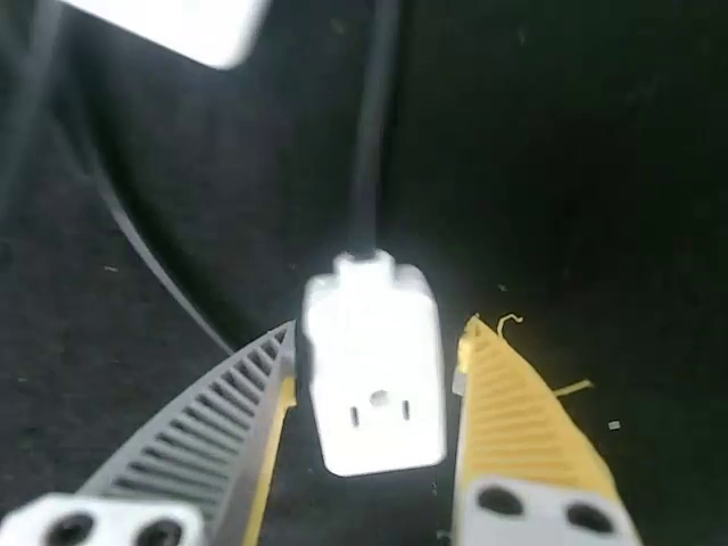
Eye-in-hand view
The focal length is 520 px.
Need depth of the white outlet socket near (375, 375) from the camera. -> The white outlet socket near (375, 375) sits about 0.11 meters away.
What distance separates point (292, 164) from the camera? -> The depth is 0.11 meters.
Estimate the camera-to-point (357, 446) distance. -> About 0.11 meters.
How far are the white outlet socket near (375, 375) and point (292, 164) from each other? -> About 0.05 meters apart.
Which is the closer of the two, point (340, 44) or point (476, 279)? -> It looks like point (340, 44) is nearer.
